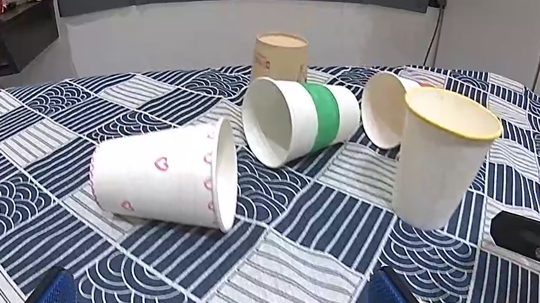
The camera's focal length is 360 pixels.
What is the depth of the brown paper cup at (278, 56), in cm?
34.0
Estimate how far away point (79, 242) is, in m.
0.237
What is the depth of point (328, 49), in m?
1.038
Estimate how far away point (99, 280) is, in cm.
21.2
